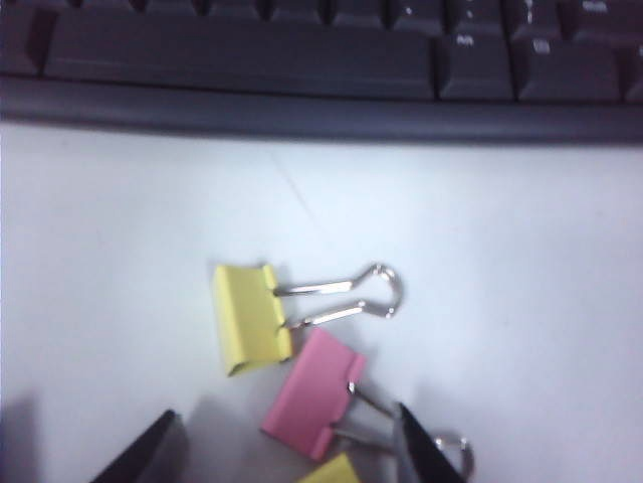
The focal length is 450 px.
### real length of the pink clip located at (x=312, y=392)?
From one end to the other, the pink clip located at (x=312, y=392) is roughly 21mm.

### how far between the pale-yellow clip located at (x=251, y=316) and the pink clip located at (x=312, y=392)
The pale-yellow clip located at (x=251, y=316) and the pink clip located at (x=312, y=392) sit about 20mm from each other.

